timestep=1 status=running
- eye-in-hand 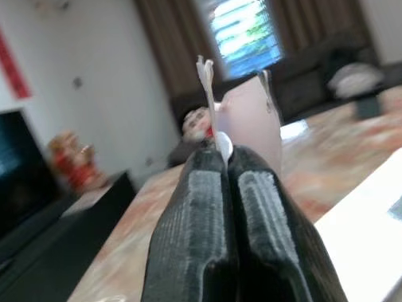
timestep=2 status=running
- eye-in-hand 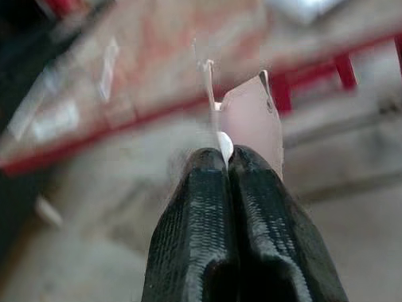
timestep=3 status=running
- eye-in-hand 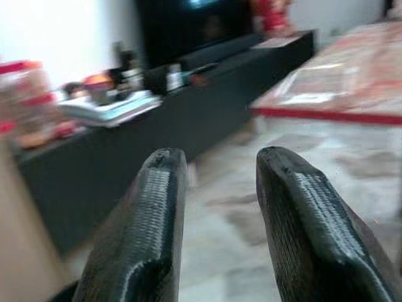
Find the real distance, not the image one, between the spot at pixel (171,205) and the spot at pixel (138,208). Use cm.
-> 0.7 cm.
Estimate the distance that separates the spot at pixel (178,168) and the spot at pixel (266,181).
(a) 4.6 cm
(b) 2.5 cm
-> b
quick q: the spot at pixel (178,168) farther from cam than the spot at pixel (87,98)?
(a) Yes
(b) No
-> b
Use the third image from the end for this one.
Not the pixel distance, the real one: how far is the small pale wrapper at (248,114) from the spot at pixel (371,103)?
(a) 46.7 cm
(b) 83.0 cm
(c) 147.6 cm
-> b
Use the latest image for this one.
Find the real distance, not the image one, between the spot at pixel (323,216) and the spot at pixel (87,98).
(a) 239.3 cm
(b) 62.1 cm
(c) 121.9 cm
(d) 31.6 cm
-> c
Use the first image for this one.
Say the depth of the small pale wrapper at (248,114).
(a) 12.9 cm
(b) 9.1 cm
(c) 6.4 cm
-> a
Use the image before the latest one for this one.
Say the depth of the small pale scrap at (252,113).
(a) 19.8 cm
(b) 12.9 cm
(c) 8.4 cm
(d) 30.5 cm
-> b
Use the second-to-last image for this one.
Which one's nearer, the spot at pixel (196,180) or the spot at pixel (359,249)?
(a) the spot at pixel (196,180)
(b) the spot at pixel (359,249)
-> a
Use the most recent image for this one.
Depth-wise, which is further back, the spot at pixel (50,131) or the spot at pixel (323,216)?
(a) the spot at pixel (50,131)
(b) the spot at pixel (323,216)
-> a
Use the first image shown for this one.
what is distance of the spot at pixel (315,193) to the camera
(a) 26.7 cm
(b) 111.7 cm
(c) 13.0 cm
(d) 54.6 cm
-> d
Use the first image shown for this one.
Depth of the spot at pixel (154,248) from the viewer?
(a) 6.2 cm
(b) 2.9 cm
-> a
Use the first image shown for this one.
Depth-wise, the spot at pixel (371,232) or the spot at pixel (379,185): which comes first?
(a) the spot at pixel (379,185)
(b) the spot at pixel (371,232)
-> b
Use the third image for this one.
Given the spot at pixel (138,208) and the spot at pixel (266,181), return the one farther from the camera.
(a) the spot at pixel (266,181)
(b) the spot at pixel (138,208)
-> a
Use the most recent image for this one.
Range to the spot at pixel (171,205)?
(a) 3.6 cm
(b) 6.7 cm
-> b
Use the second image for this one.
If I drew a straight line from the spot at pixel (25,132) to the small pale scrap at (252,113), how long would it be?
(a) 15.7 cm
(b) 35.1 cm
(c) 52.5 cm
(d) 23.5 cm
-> b
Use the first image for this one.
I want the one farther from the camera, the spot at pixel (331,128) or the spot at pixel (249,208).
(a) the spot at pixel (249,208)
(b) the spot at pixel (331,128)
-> b
